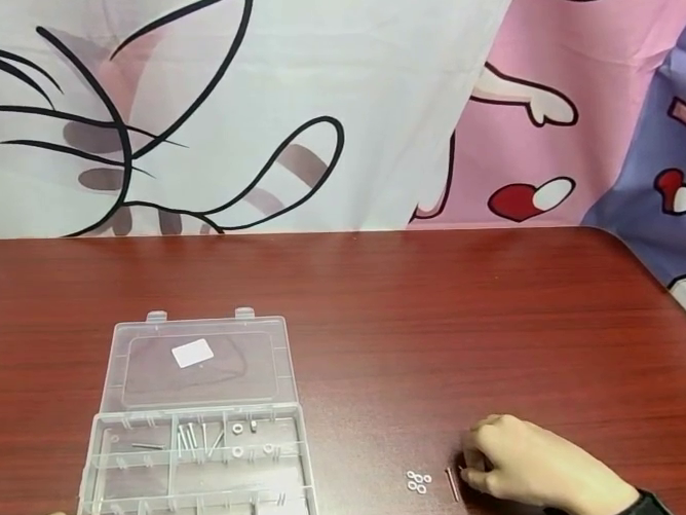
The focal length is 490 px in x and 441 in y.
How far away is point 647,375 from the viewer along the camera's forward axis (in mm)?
601

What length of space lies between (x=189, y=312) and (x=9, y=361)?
200 mm

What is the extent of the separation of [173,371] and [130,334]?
0.242 feet

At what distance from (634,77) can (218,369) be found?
0.558 m

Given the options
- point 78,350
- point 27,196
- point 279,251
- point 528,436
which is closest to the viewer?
point 528,436

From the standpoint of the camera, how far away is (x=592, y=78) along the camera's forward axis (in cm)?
59.5

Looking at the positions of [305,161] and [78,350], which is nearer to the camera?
[78,350]

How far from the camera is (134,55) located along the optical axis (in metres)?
0.473

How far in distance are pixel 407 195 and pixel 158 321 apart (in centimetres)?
37.7

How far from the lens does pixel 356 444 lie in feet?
1.560

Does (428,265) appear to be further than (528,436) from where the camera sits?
Yes

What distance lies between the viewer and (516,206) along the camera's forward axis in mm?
747

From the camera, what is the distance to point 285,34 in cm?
48.8

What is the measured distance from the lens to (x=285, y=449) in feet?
1.489

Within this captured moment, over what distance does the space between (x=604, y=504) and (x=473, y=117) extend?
449mm

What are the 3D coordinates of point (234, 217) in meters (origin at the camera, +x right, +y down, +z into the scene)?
(-0.149, -0.061, 0.658)

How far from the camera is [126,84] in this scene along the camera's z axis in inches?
19.40

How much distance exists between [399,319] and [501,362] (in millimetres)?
123

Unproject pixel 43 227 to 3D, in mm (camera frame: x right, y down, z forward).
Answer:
(-397, -45, 601)

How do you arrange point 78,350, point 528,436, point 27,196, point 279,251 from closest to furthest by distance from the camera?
point 528,436, point 78,350, point 27,196, point 279,251

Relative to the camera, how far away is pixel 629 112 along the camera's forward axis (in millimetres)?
627

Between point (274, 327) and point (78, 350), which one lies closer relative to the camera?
point (78, 350)

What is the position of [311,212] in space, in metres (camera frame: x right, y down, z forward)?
(-0.044, -0.068, 0.681)
